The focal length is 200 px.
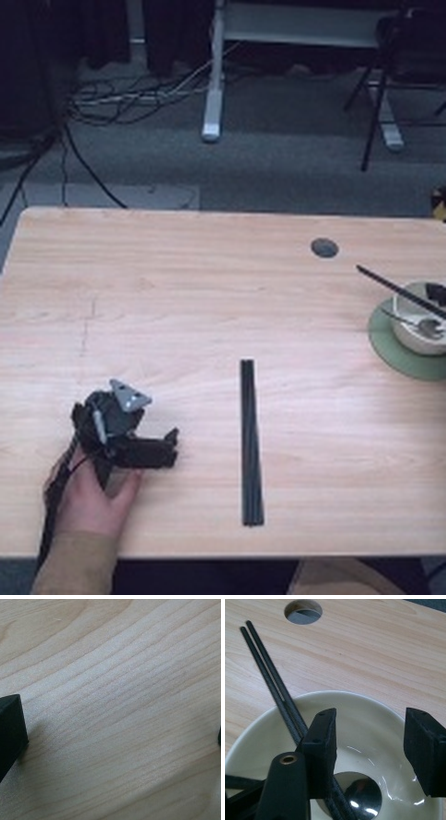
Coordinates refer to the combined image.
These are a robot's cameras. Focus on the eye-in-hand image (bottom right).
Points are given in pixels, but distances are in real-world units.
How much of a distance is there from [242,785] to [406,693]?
0.174 m

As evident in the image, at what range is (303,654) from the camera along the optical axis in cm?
23.8

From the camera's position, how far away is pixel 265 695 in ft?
0.703

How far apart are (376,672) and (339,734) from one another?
9.9 centimetres

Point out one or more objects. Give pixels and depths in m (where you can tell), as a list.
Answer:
- black chopsticks (271, 685)
- cream bowl (251, 737): 0.124 m

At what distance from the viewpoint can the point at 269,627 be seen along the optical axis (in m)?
0.257

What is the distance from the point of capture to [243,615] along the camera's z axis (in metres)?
0.265

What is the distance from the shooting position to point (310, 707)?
0.450 feet

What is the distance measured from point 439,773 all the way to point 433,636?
23.7 centimetres

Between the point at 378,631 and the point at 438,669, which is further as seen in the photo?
the point at 378,631

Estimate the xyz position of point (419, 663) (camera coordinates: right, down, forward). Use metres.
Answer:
(0.102, -0.056, 0.233)

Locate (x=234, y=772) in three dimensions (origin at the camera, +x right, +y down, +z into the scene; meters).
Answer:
(-0.056, 0.035, 0.117)

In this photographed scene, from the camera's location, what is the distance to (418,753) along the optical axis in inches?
3.19

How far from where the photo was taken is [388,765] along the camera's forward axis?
152 millimetres

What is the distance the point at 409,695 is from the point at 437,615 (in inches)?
5.73

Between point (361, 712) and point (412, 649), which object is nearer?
point (361, 712)

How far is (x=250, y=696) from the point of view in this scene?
214 millimetres

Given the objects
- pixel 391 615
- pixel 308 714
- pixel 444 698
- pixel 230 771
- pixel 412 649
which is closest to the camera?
pixel 230 771
